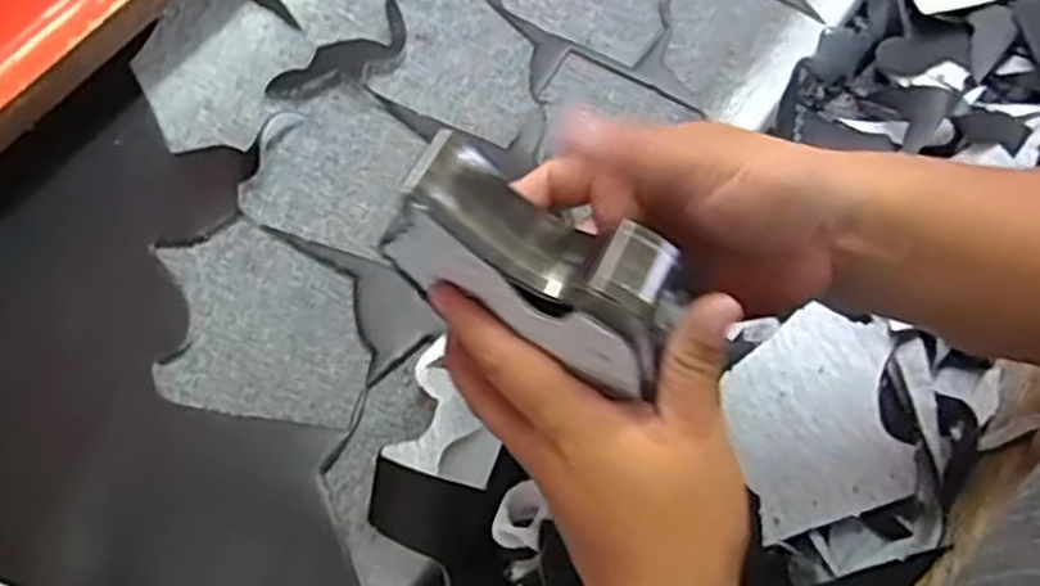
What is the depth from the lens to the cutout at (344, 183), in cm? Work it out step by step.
Edges: (363, 89), (305, 237)
True span across the view ~ 9.6 cm
Span in the image = sqrt((363 - 305)**2 + (237 - 89)**2) = 159 px
Focal length ~ 870 px
Depth = focal length * true span / span in the image = 870 * 9.6 / 159 = 52.5 cm
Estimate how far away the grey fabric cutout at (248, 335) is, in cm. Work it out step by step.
Edges: (155, 368), (366, 368)
True span across the view ~ 11.7 cm
Span in the image = 366 - 155 = 211 px
Depth = focal length * true span / span in the image = 870 * 11.7 / 211 = 48.2 cm
